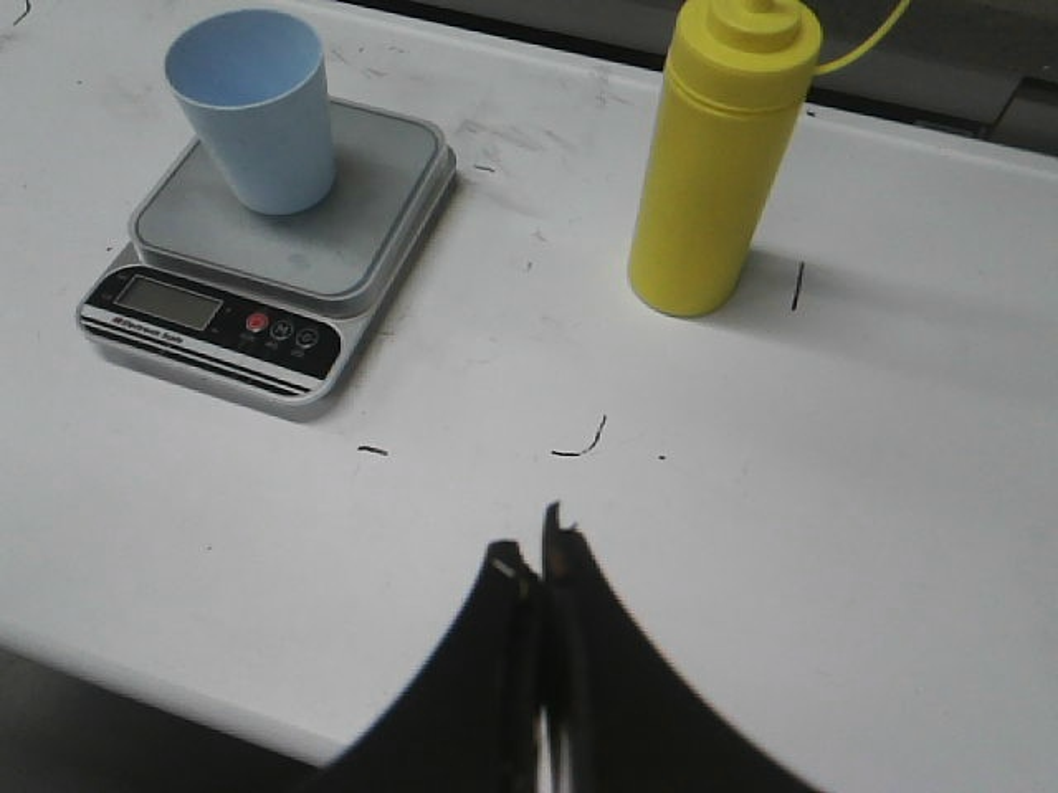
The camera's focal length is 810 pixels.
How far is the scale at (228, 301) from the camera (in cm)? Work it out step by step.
Actual span ≈ 14.8 cm
Edge pixels: (161, 181), (385, 304)
Span in the image = √((385 − 161)² + (304 − 181)²) = 256 px
Distance from the camera = focal length × actual span ÷ span in the image = 810 × 14.8 ÷ 256 = 46.8 cm
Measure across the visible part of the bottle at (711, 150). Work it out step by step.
Actual span ≈ 5.9 cm
Edge pixels: (653, 135), (776, 168)
Span in the image = √((776 − 653)² + (168 − 135)²) = 127 px
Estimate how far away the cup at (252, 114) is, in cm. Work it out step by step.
Actual span ≈ 6.9 cm
Edge pixels: (200, 141), (324, 79)
Span in the image = √((324 − 200)² + (141 − 79)²) = 139 px
Distance from the camera = focal length × actual span ÷ span in the image = 810 × 6.9 ÷ 139 = 40.2 cm
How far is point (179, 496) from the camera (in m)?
0.40
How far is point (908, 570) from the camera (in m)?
0.39
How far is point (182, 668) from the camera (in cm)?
35.5
